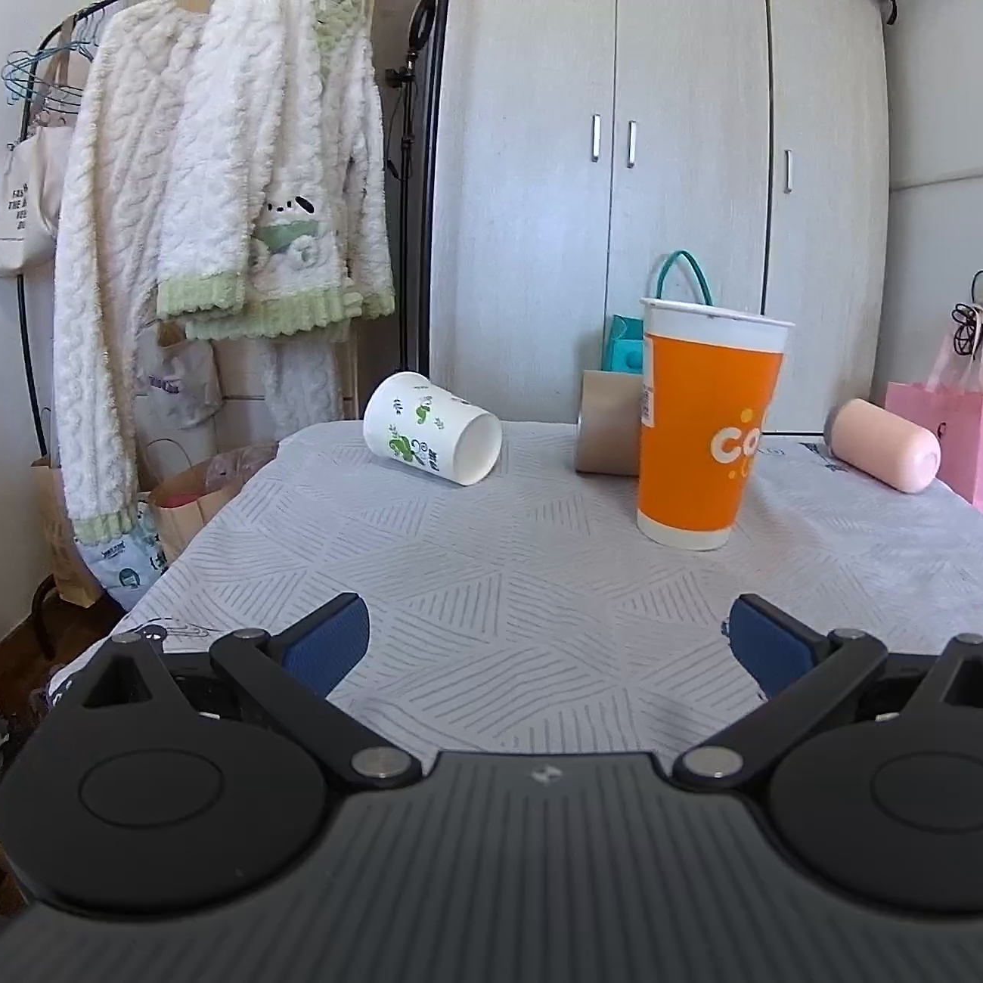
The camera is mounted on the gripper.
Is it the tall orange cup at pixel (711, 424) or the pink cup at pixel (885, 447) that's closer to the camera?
tall orange cup
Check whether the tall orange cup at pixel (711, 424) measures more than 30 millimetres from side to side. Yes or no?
Yes
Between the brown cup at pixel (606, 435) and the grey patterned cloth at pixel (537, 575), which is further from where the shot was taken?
brown cup
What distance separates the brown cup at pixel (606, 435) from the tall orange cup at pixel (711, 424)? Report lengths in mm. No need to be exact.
113
